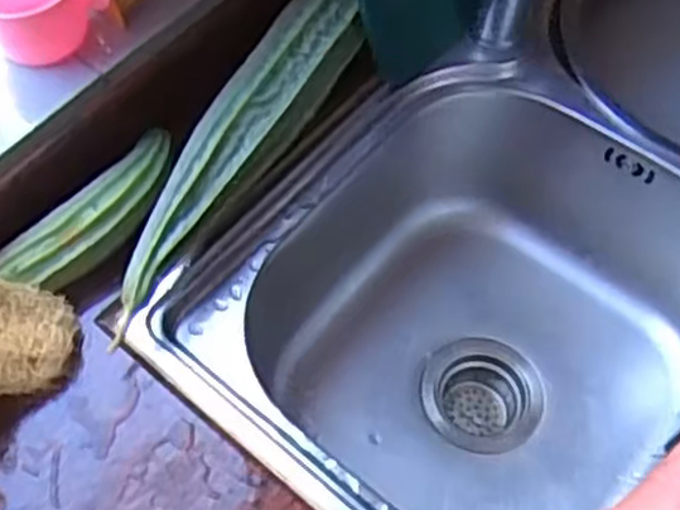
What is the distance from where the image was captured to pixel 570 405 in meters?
0.810

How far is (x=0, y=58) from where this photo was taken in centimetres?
63.2

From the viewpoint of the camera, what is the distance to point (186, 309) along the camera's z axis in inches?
25.56

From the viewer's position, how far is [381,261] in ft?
2.813

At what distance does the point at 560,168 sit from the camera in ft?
2.942

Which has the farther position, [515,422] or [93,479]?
[515,422]

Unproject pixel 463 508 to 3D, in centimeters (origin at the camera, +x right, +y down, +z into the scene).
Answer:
(10.5, 21.5, 76.9)

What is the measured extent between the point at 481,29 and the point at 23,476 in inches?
20.33

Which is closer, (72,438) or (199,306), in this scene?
(72,438)

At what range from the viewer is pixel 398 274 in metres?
0.859

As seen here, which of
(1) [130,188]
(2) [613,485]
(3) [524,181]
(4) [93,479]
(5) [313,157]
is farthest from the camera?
(3) [524,181]

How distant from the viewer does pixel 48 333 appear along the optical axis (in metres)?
0.594

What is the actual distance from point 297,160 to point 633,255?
14.82 inches

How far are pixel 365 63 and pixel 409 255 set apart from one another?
0.222m

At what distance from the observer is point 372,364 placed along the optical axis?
0.828 metres

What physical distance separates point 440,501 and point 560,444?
0.119 meters

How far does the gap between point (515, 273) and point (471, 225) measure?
0.063 m

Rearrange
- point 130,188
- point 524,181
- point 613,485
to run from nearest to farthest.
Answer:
point 130,188 < point 613,485 < point 524,181

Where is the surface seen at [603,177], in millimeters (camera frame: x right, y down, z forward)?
(265, -79, 900)

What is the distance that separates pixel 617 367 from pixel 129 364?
0.452 meters

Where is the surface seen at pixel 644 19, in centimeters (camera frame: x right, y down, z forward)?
(29.5, -22.9, 86.0)

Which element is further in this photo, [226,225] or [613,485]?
[613,485]

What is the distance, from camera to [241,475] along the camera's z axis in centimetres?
57.2
